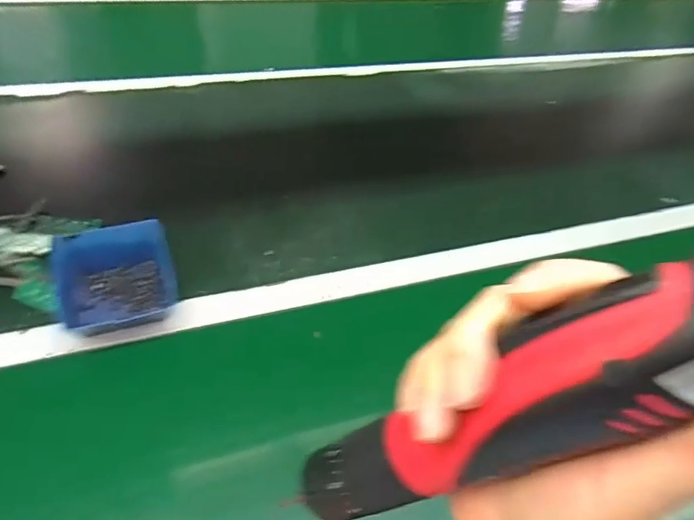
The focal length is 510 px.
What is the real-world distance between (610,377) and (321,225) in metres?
0.652

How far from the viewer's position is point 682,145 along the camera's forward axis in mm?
1667

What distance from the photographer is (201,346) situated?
0.962 m

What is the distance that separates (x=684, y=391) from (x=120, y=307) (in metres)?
0.514

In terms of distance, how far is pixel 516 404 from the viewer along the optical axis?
0.157m

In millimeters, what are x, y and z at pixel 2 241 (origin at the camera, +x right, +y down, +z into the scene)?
(-388, -21, 570)

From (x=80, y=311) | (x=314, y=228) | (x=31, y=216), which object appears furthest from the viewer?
(x=314, y=228)

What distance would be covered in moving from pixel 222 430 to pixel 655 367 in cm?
95.4

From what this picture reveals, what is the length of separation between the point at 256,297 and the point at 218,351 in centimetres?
44.0

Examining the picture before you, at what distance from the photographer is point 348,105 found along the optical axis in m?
1.041

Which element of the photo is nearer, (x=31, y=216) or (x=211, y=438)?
(x=31, y=216)

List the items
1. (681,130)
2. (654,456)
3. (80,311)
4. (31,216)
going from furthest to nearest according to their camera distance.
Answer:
1. (681,130)
2. (31,216)
3. (80,311)
4. (654,456)

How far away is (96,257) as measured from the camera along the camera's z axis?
0.527 metres

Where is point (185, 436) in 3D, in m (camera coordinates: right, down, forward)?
(-0.304, 0.334, 0.955)

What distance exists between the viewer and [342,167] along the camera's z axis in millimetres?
762

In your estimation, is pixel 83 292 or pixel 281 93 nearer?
pixel 83 292

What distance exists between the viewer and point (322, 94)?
1.026m

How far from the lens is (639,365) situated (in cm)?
13.2

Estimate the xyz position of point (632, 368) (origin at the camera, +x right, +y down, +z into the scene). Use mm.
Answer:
(74, 28, 133)

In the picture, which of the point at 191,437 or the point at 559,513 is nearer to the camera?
the point at 559,513

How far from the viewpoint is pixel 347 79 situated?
1.022 meters

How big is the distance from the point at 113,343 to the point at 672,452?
494 millimetres
